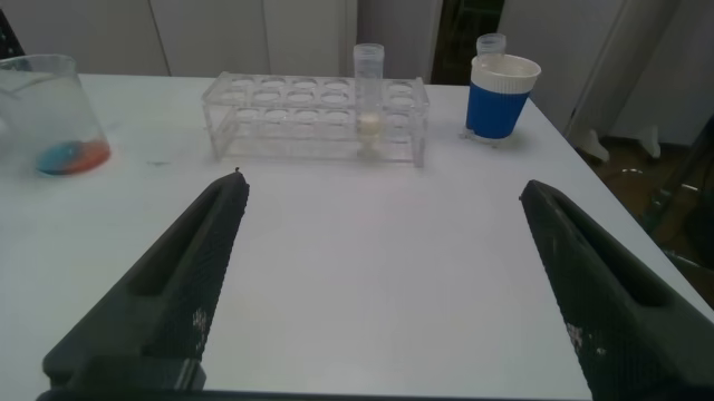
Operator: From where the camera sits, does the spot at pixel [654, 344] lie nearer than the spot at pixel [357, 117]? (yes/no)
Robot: Yes
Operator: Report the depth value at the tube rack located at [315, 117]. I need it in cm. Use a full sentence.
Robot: Along the camera's viewing axis, the tube rack located at [315, 117] is 38.7 centimeters out.
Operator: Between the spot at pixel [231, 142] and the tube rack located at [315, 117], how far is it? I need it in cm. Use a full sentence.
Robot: The Euclidean distance from the tube rack located at [315, 117] to the spot at pixel [231, 142] measures 11.3 centimeters.
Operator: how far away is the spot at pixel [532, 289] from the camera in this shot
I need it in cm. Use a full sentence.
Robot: The photo places the spot at pixel [532, 289] at a depth of 28.5 centimeters.
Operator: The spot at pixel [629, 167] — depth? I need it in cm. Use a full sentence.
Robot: The spot at pixel [629, 167] has a depth from the camera of 166.6 centimeters.
